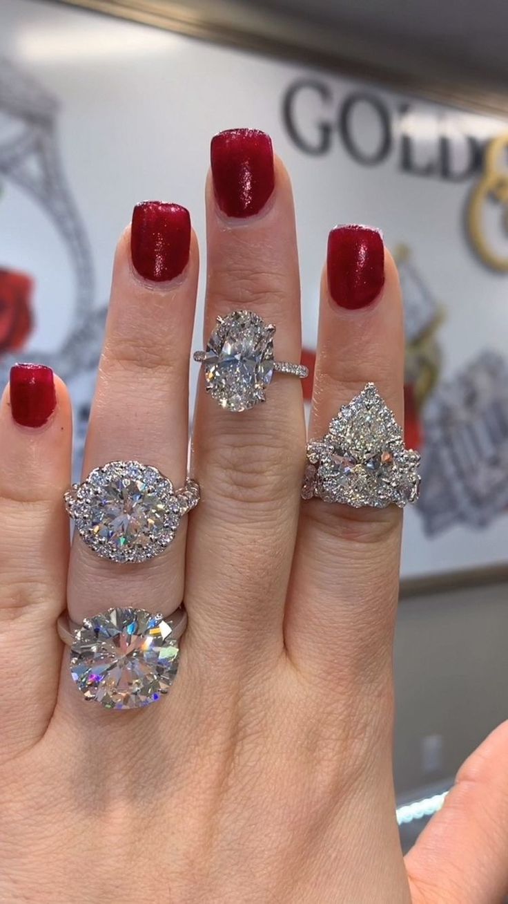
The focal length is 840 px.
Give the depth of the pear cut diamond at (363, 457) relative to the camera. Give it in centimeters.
13.3 centimeters
